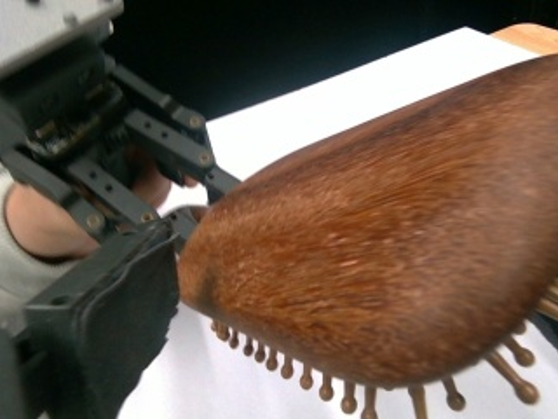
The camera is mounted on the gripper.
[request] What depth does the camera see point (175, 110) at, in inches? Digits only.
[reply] 7.7
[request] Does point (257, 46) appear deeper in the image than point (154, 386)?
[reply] yep
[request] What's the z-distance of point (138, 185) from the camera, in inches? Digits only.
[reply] 8.9
